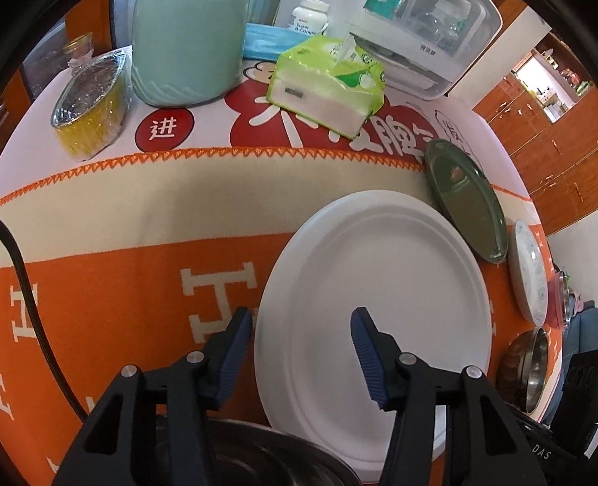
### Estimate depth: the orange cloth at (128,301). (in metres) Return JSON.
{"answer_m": 0.112}

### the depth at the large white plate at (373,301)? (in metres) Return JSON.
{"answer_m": 0.152}

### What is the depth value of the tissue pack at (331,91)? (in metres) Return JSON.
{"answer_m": 0.174}

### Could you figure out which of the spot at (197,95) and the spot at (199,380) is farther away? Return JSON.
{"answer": "spot at (197,95)"}

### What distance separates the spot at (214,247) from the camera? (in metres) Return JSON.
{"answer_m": 0.141}

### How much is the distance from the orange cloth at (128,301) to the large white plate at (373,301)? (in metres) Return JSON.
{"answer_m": 0.159}

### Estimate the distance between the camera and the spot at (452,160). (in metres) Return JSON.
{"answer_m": 0.256}

